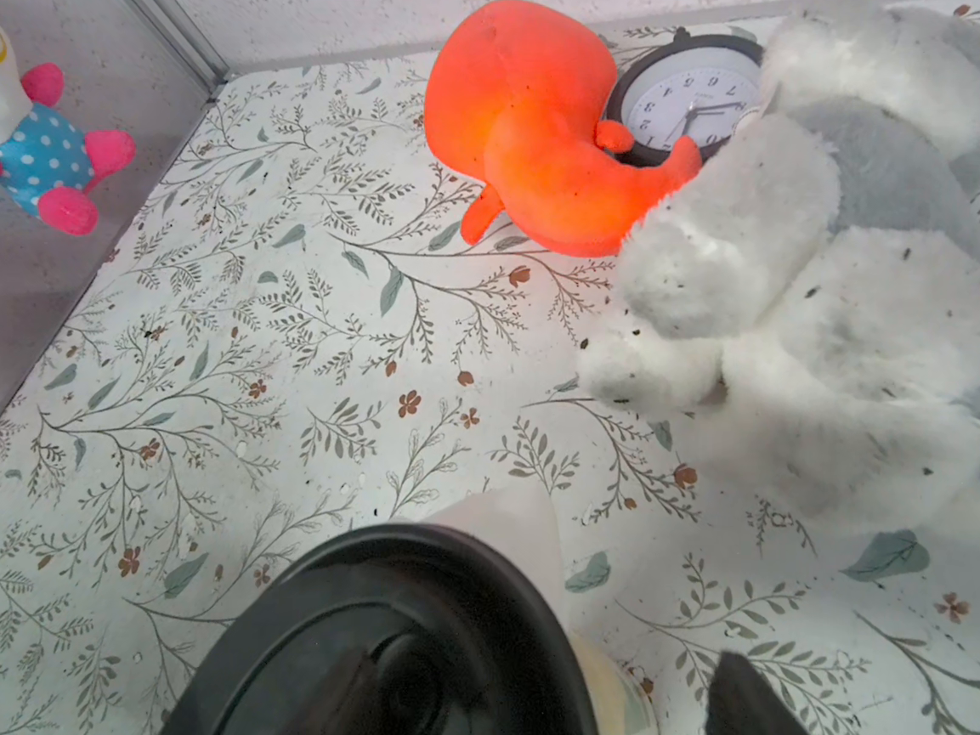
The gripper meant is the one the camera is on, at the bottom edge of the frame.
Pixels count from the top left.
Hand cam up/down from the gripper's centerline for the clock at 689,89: up
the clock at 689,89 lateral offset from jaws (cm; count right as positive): 9
